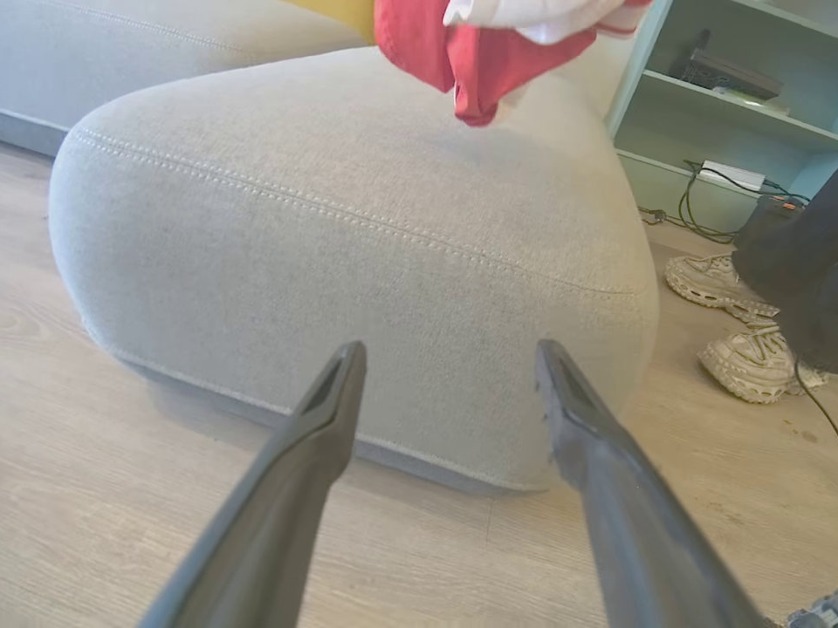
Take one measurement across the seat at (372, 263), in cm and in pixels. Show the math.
True span ≈ 52.3 cm
Edge pixels: (49, 224), (658, 298)
Span in the image = √((658 - 49)² + (298 - 224)²) = 613 px
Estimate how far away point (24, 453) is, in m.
0.43
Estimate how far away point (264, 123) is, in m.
0.36
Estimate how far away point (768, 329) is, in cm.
83.9
